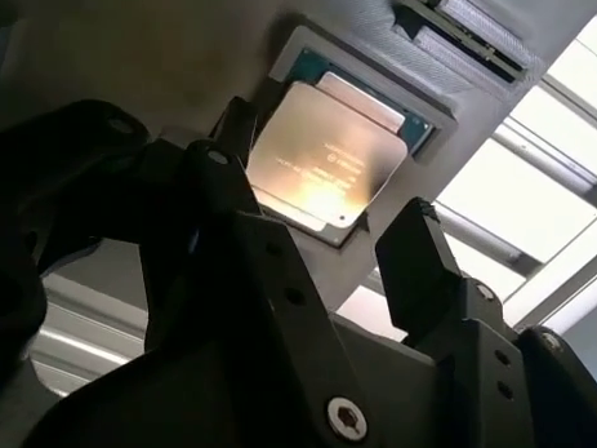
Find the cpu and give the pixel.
<326, 156>
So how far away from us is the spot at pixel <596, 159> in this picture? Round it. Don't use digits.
Eighteen centimetres
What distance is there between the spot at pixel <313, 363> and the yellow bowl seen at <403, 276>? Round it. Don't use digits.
Can't see any yellow bowl
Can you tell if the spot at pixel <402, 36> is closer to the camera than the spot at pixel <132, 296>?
Yes
